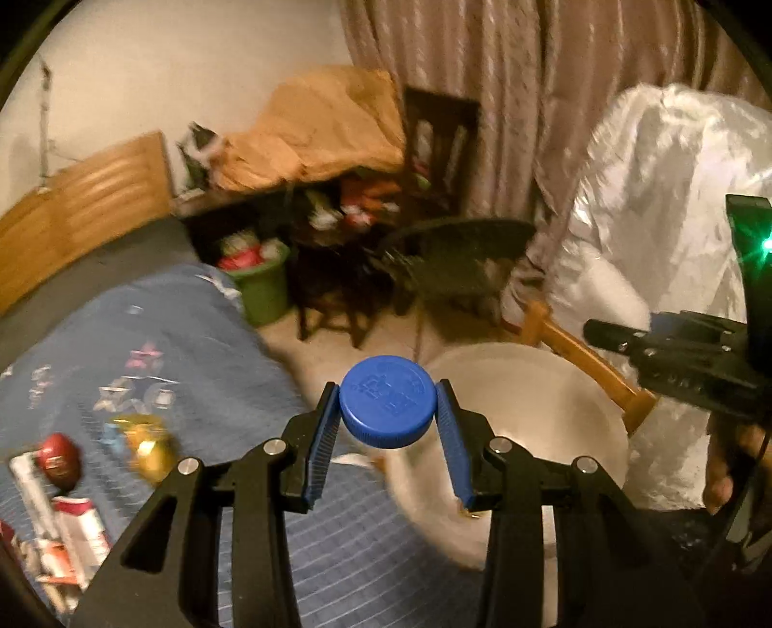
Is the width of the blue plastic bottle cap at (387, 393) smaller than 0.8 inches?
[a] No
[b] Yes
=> a
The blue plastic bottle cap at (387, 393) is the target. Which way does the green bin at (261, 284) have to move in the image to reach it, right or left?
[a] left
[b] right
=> b
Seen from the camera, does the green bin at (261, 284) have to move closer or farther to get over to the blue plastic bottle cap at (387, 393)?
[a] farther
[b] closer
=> b
